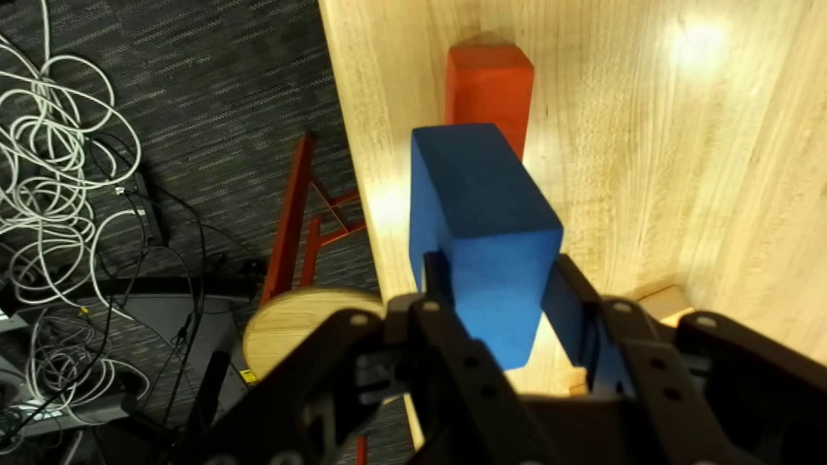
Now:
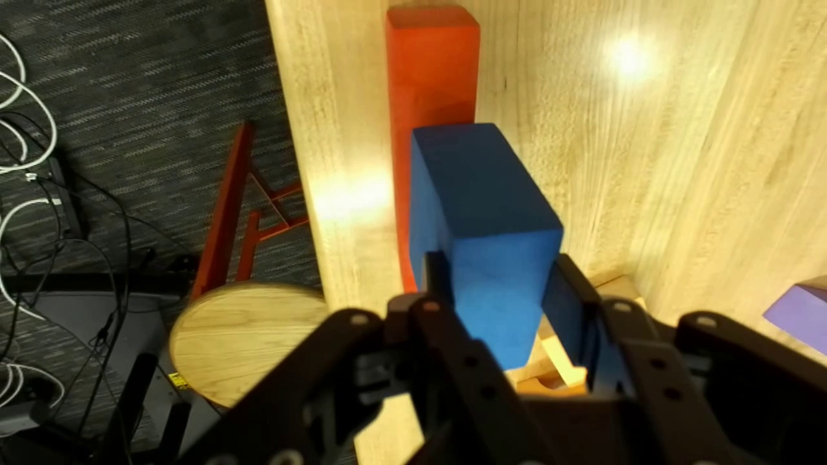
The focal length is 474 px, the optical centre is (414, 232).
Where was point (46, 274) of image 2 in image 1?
[134, 278]
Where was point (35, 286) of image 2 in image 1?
[125, 289]
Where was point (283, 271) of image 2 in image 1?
[344, 274]
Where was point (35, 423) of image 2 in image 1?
[125, 413]
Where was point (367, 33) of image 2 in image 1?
[418, 73]
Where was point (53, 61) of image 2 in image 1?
[137, 86]
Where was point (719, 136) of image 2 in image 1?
[767, 149]
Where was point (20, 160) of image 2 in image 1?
[111, 176]
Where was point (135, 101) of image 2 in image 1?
[207, 118]
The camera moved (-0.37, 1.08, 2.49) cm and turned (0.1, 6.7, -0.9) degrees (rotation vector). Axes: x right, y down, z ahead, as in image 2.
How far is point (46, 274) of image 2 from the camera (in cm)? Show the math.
In image 1: (134, 278)
Lens distortion: small
With the camera's turn undone = (134, 278) rotated by (-0.1, -6.7, 0.9) degrees = (52, 277)
Parallax in x = 52 - 46 = 6 px, too small to triangulate
Depth ≈ 132.1 cm
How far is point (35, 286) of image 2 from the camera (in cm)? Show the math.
In image 1: (125, 289)
Lens distortion: small
With the camera's turn undone = (125, 289) rotated by (-0.1, -6.7, 0.9) degrees = (42, 289)
Parallax in x = 42 - 35 = 7 px, too small to triangulate
Depth ≈ 130.4 cm
